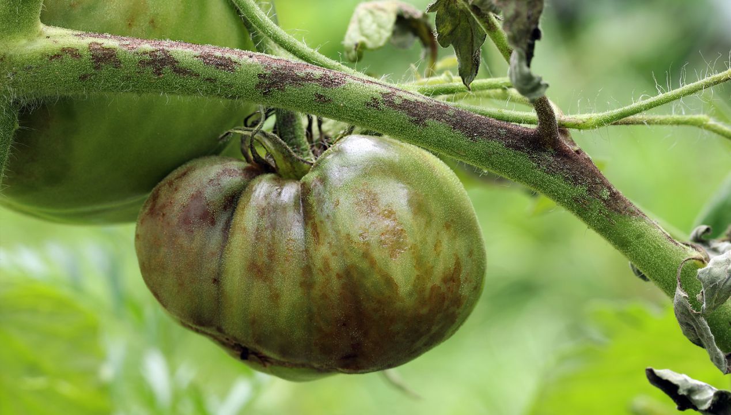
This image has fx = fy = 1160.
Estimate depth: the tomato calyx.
~29.0 cm.
